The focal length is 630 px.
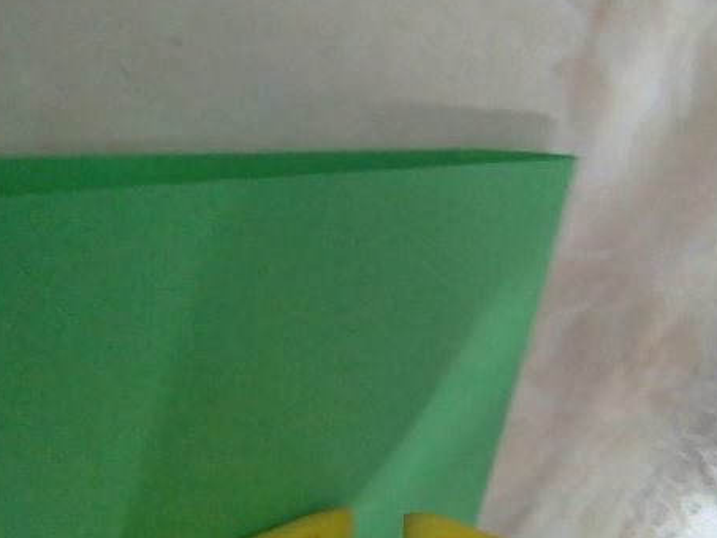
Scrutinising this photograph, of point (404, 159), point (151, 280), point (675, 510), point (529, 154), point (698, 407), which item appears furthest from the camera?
point (675, 510)

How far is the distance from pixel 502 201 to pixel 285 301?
43mm

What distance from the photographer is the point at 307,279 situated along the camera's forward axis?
0.075 metres

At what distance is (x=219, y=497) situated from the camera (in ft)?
0.249

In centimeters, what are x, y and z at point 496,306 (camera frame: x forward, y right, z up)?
(10.8, 2.4, -0.7)

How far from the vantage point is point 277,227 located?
0.070m

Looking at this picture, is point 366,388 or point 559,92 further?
point 559,92

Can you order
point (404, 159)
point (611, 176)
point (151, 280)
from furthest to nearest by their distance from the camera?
point (611, 176), point (404, 159), point (151, 280)

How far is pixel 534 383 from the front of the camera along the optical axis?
5.69 inches

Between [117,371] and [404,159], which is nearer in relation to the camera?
[117,371]

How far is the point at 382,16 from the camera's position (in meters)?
0.078

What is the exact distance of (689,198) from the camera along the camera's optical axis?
17.3 cm

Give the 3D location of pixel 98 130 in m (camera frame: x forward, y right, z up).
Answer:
(0.060, -0.024, 0.013)

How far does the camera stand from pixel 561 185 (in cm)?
11.2

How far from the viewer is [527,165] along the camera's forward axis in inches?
4.04

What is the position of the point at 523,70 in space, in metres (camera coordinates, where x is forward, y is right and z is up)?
(0.101, 0.026, 0.032)

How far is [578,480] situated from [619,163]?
0.109 meters

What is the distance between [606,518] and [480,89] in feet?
0.674

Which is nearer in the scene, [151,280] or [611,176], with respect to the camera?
[151,280]

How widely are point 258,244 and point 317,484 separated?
0.130 feet

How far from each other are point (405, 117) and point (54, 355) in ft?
0.175

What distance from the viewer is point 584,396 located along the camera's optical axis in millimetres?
171
